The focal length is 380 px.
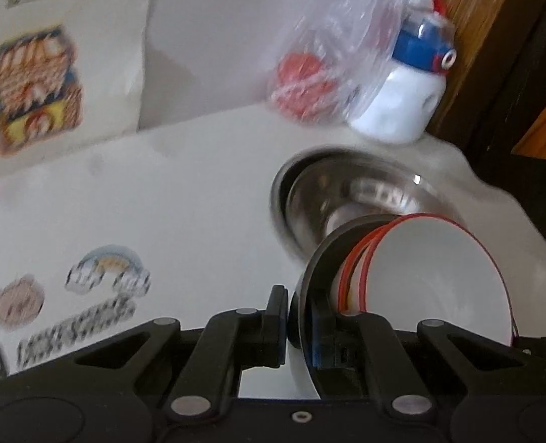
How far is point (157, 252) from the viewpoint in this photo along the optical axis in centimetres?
26.1

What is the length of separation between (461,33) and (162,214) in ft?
1.30

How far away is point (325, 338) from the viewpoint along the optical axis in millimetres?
103

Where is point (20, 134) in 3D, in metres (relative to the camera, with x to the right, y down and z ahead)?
(-0.212, -0.069, 0.257)

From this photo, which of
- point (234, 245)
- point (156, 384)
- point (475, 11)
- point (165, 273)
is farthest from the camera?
point (475, 11)

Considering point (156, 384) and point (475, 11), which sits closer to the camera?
point (156, 384)

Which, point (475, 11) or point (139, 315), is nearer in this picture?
point (139, 315)

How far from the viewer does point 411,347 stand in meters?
0.09

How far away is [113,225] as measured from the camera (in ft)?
0.88

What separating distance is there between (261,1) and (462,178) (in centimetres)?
29.9

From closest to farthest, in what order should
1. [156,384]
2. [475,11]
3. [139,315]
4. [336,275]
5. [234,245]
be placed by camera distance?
[156,384] → [336,275] → [139,315] → [234,245] → [475,11]

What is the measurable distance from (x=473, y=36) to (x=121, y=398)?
48.2 centimetres

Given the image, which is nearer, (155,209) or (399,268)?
(399,268)

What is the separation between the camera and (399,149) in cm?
41.5

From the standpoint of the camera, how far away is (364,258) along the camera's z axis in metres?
0.14

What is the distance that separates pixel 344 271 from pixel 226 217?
0.17m

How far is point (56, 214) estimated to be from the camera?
259mm

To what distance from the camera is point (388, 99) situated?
0.37 m

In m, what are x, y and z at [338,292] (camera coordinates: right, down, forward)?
(0.024, 0.027, 0.138)

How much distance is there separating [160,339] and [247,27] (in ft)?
1.09

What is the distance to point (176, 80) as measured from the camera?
33.4 cm

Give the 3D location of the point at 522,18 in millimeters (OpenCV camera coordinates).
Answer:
(339, -280, 381)

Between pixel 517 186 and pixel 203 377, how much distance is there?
3.130 ft
